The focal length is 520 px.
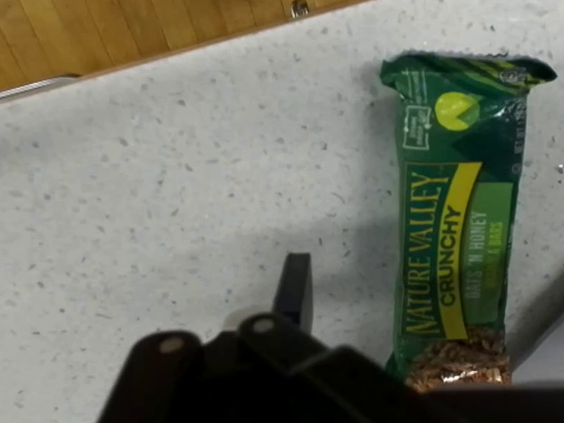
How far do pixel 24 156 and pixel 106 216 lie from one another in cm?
3.4

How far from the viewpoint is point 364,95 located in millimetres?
178

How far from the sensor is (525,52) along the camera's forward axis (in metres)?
0.17

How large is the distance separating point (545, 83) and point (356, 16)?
2.57 inches

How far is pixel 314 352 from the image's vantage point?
0.338 ft

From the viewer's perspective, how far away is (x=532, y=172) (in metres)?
0.18

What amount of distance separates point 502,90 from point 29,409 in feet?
0.80

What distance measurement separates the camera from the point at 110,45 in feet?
3.47

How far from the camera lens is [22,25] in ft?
3.50

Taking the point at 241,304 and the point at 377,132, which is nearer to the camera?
the point at 377,132

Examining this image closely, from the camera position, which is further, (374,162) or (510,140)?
(374,162)

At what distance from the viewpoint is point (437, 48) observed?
16.9 cm

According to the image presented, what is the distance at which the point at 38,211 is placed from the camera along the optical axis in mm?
211

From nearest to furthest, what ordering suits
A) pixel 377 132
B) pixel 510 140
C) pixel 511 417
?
pixel 511 417
pixel 510 140
pixel 377 132

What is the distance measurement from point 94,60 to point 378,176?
1.01 m

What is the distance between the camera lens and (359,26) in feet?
0.56

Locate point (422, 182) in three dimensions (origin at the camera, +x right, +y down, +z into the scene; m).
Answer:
(0.046, -0.009, 0.164)

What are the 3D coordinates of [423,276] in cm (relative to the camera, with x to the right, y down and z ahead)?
(4.9, 2.2, 17.4)

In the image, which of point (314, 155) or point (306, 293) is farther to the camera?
point (314, 155)

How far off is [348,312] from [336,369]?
0.415ft

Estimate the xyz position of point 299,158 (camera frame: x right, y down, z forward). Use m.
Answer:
(0.007, -0.019, 0.191)

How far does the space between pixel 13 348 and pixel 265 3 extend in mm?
874

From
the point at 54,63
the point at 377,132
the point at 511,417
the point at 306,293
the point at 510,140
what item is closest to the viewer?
the point at 511,417
